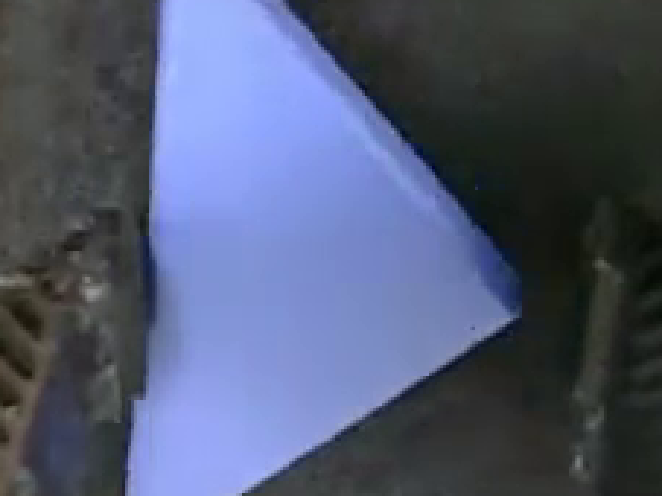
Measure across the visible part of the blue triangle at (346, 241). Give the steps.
Actual span ≈ 3.3 cm
Endpoints: (151, 228), (497, 252)
Span in pixels = √((497 - 151)² + (252 - 228)²) = 347 px
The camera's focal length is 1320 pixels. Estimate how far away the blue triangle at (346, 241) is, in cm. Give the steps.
Distance from the camera = focal length · actual span / span in pixels = 1320 · 3.3 / 347 = 12.6 cm
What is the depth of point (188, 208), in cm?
12.2
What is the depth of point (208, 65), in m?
0.117
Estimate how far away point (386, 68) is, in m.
0.120
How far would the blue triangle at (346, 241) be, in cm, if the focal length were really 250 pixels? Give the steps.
Distance from the camera = focal length · actual span / span in pixels = 250 · 3.3 / 347 = 2.4 cm
